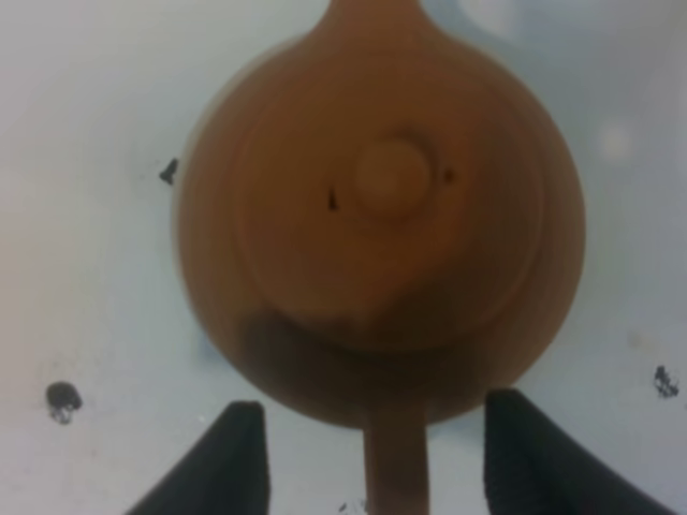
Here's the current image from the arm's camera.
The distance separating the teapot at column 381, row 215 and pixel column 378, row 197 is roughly 5 mm.
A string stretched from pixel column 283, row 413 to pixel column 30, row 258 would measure 82 mm.
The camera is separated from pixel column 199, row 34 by 181 mm.
